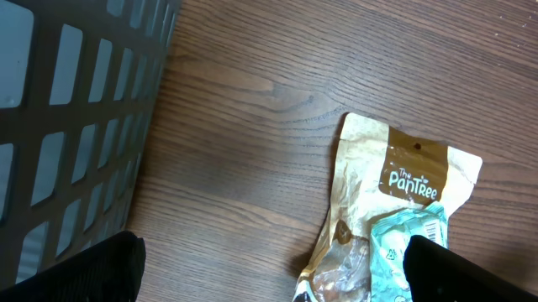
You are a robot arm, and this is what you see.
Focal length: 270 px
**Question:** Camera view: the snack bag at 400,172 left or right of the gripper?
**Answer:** Going by the photo, right.

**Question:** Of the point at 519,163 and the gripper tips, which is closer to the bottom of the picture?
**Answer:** The gripper tips are nearer the bottom of the picture than the point at 519,163.

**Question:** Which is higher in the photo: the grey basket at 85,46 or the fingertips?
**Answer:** In the photo, the grey basket at 85,46 appears higher than the fingertips.

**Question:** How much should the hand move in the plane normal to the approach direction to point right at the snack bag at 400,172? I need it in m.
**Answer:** You'd move 0.120m right and 0.055m down.

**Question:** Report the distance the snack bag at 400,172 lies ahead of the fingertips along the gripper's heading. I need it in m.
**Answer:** Around 0.145m forward.

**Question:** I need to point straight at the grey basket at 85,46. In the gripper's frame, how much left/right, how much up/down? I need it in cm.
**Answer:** It's 7.3cm left and 6.2cm up.

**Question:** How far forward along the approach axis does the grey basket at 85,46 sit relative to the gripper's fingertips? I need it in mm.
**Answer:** Around 45mm to go.

